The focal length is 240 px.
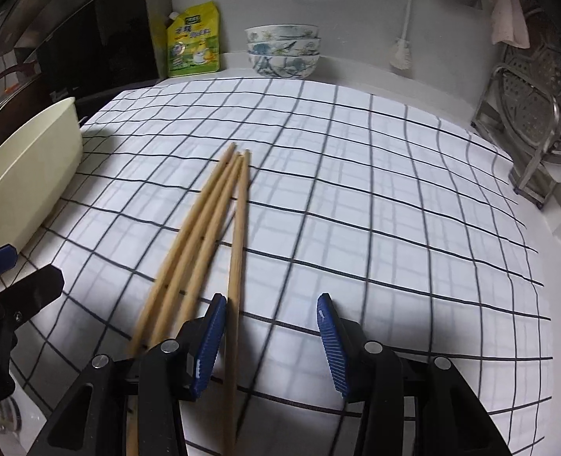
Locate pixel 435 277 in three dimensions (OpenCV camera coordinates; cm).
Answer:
(10.5, 3.1, 13.5)

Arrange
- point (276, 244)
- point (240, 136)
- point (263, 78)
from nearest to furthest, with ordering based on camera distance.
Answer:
point (276, 244) → point (240, 136) → point (263, 78)

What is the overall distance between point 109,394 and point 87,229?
0.530 ft

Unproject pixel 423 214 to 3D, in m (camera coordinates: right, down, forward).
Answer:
(0.117, -0.013, 0.171)

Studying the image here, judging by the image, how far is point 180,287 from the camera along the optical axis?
5.00 inches

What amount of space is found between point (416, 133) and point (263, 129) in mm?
188

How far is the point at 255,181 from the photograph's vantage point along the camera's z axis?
0.186m

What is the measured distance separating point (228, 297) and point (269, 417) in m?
0.067

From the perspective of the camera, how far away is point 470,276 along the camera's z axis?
135 mm

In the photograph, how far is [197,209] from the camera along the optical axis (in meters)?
0.161

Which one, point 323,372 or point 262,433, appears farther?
point 323,372

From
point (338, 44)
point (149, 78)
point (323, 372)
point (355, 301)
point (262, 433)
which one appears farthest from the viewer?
point (149, 78)

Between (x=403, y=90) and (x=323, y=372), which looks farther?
(x=403, y=90)

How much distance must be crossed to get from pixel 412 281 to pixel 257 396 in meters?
0.113

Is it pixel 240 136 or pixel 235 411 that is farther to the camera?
pixel 240 136

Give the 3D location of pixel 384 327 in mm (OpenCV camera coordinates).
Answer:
(58, 54, 116)

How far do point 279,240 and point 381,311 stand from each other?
0.249 feet

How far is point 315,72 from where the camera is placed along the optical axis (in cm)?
39.4

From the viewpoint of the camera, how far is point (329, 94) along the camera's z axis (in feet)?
0.908

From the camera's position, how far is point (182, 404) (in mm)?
87

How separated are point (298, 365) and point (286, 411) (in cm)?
2.5

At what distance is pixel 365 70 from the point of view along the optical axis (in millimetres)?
364

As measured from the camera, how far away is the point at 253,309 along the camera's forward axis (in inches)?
4.81
